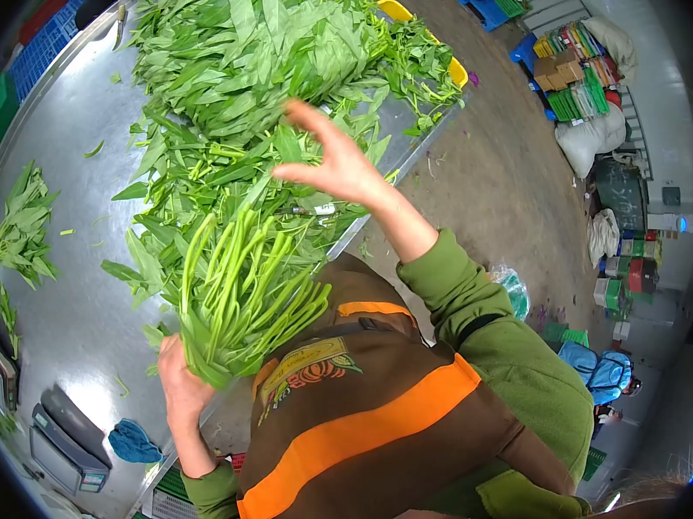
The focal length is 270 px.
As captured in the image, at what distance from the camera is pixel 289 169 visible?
29.1 centimetres

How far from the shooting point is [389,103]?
61.6 cm

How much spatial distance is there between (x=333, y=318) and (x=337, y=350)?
15.7 centimetres

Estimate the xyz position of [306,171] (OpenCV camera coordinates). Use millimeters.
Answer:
(-45, -99, 285)

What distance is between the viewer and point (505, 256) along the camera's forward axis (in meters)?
1.871

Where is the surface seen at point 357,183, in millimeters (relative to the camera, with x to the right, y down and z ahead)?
(12, -83, 282)

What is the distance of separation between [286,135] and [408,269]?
35.7cm

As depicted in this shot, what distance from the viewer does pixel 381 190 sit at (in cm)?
29.1

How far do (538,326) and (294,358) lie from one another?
2.888 metres

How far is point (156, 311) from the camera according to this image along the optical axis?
0.469m

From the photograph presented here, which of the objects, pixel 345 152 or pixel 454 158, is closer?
pixel 345 152

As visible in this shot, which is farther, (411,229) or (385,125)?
(385,125)

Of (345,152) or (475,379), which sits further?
(345,152)

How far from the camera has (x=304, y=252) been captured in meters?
0.547

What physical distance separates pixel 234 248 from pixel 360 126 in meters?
0.461

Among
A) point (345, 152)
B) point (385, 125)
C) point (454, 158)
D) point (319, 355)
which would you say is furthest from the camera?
point (454, 158)

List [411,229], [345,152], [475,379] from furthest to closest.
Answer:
1. [411,229]
2. [345,152]
3. [475,379]

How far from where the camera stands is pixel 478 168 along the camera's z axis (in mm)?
1706

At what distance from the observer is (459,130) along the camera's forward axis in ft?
5.319

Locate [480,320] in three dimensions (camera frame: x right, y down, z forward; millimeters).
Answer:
(167, 78, 296)

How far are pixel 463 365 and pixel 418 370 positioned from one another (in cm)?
3.9

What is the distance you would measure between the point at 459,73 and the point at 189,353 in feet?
4.618

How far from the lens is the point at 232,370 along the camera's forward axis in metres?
0.283
